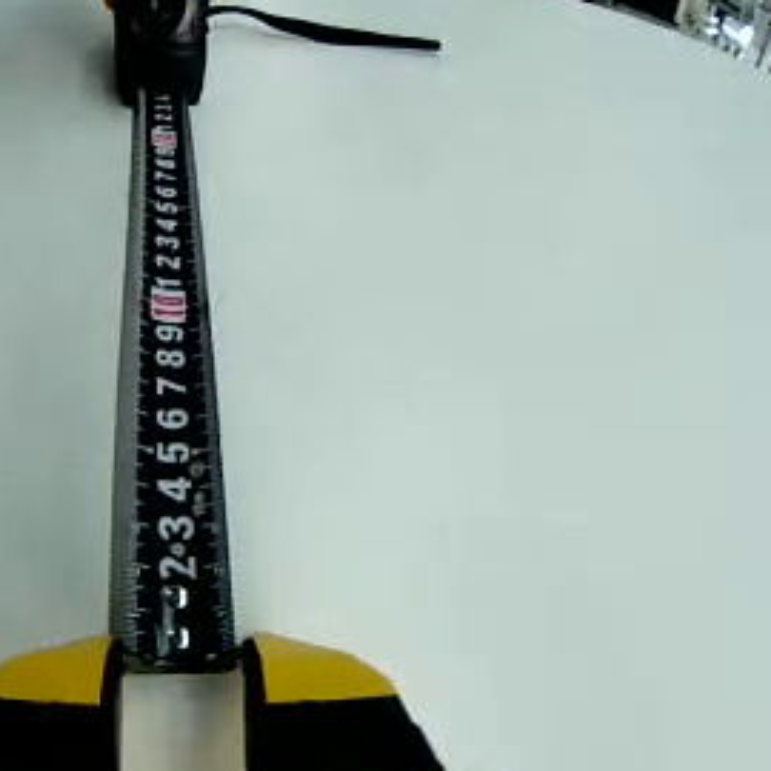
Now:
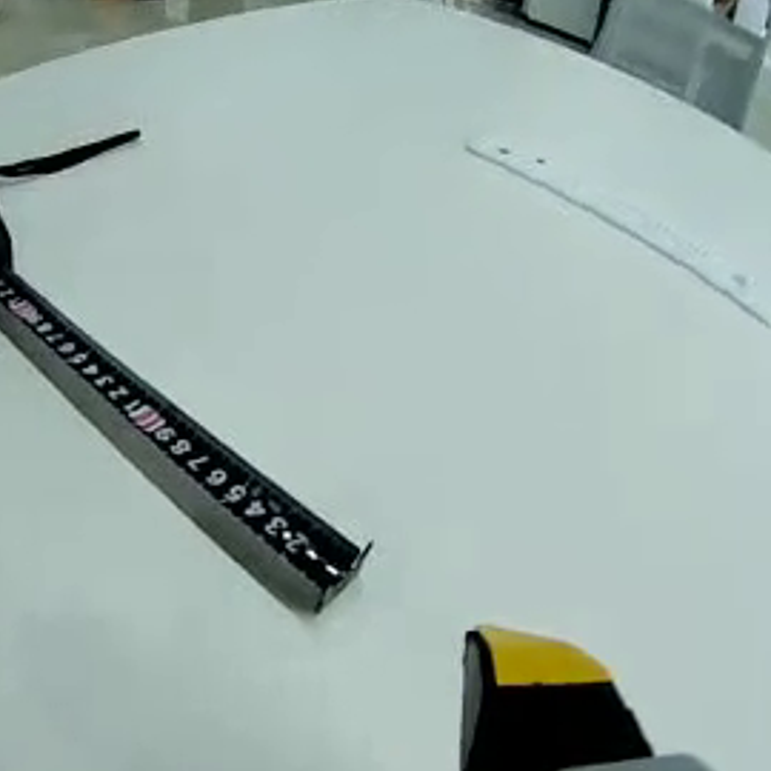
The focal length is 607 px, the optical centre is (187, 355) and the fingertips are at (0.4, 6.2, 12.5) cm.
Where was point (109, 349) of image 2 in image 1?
[201, 218]
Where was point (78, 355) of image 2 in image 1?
[170, 204]
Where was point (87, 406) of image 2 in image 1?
[135, 262]
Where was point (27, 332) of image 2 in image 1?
[144, 160]
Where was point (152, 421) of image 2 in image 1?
[172, 311]
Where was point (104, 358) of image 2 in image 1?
[191, 222]
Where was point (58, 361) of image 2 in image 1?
[145, 199]
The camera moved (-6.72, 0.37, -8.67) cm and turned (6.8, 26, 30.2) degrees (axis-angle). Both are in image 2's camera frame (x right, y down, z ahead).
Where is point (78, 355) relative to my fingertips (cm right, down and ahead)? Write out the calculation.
Match in image 1: (170, 204)
Lens distortion: small
With the camera's turn undone = (170, 204) rotated by (-6.8, -26, -30.2) degrees = (-182, 371)
Disparity in x = -182 - 78 = -260 px
Pixels from centre = -182 - 187 = -369 px
Depth = (focal length * move right - pixels from centre * move ahead) / disparity = (607 * (-6.72) - (-369) * (-8.67)) / (-260) = (-4079.04 - 3199.23) / (-260) = -7278.27 / (-260) = 28.0 cm
Right of the camera = (x - centre x) * depth / focal length = (78 - 187) * 28.0 / 607 = -5.0 cm
Down from the camera = (y - centre y) * depth / focal length = (355 - 355) * 28.0 / 607 = 0.0 cm
From the fingertips = (right, down, depth) - fingertips = (-5.0, 0.0, 28.0) - (0.4, 6.2, 12.5) = (-5.4, -6.2, 15.5) cm
Between the fingers? no
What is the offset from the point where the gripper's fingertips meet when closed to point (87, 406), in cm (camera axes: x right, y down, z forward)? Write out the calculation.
Match in image 1: (135, 262)
Lens distortion: small
With the camera's turn undone = (135, 262) rotated by (-6.8, -26, -30.2) degrees = (-190, 448)
Disparity in x = -190 - 87 = -277 px
Pixels from centre = -190 - 187 = -377 px
Depth = (focal length * move right - pixels from centre * move ahead) / disparity = (607 * (-6.72) - (-377) * (-8.67)) / (-277) = (-4079.04 - 3268.59) / (-277) = -7347.63 / (-277) = 26.5 cm
Right of the camera = (x - centre x) * depth / focal length = (87 - 187) * 26.5 / 607 = -4.4 cm
Down from the camera = (y - centre y) * depth / focal length = (406 - 355) * 26.5 / 607 = 2.2 cm
From the fingertips = (right, down, depth) - fingertips = (-4.4, 2.2, 26.5) - (0.4, 6.2, 12.5) = (-4.8, -4.0, 14.0) cm
Between the fingers? no
